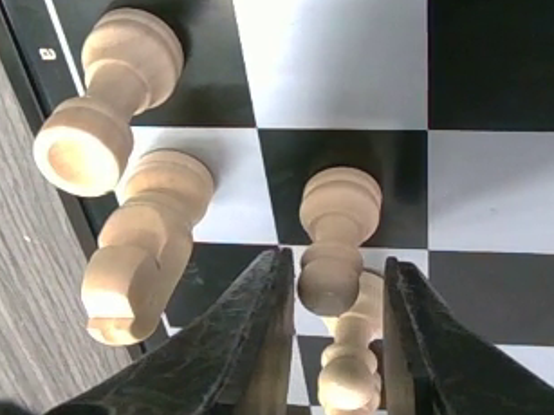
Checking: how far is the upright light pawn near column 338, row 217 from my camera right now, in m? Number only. 0.147
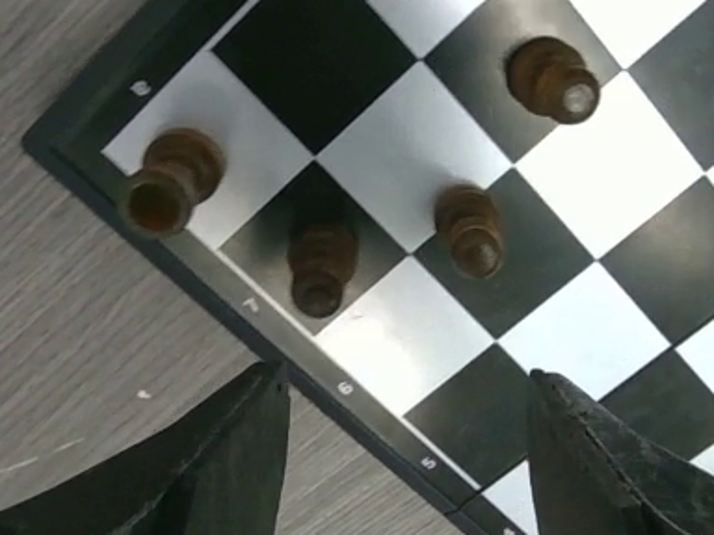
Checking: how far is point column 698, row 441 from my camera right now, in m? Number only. 0.208
